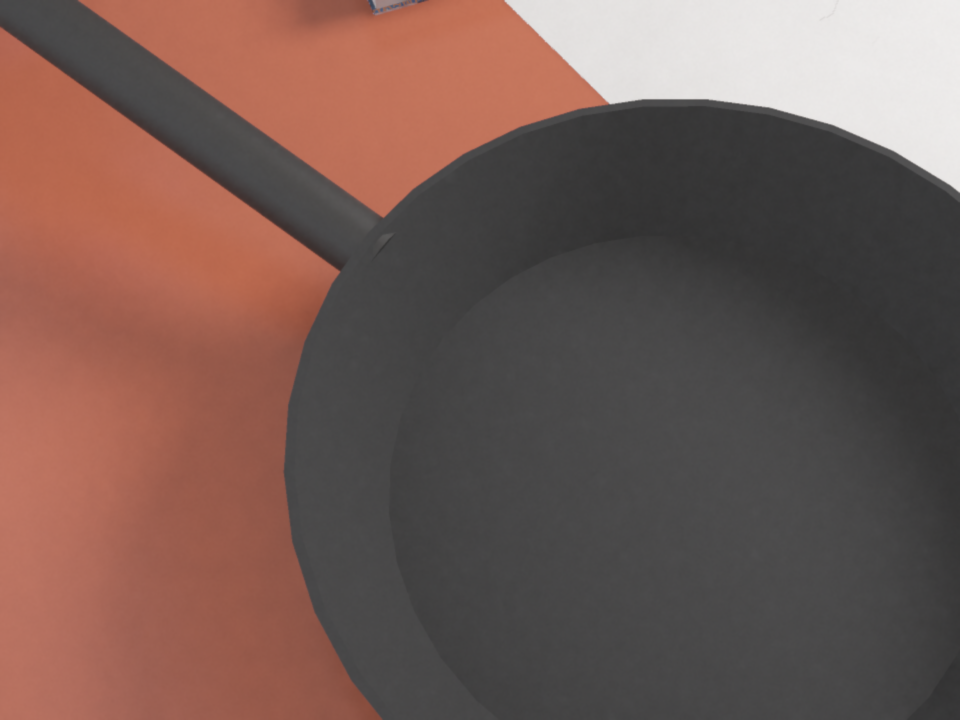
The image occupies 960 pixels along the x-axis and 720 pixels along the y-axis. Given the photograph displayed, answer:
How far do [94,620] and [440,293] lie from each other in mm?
148

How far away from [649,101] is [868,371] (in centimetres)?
11.4

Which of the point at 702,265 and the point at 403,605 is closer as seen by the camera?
the point at 403,605

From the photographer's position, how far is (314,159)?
46.1 centimetres

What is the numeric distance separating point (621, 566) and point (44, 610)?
176 millimetres

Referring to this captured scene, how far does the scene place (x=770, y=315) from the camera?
0.427 m

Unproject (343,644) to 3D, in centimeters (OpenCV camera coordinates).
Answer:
(-3.6, 7.5, 33.6)

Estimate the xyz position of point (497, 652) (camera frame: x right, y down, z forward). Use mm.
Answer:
(5, 86, 376)

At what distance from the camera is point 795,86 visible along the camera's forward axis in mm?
475

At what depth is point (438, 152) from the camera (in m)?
0.462

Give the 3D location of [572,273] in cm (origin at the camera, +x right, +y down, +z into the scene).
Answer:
(3.2, -3.0, 43.4)

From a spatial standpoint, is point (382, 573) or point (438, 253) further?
point (438, 253)

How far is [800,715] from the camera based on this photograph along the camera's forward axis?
1.205 feet

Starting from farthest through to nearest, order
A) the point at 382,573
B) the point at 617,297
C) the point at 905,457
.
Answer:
1. the point at 617,297
2. the point at 905,457
3. the point at 382,573

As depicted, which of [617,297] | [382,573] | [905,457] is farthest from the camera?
[617,297]

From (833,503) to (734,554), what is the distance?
0.119ft

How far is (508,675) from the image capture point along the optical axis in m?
0.373

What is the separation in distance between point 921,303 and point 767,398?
0.060 metres

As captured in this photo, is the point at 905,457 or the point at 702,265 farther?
the point at 702,265

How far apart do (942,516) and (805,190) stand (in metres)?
0.114

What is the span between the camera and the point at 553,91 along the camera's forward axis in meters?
0.474

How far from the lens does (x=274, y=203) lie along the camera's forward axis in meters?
0.397

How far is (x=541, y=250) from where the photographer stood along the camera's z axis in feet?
1.423
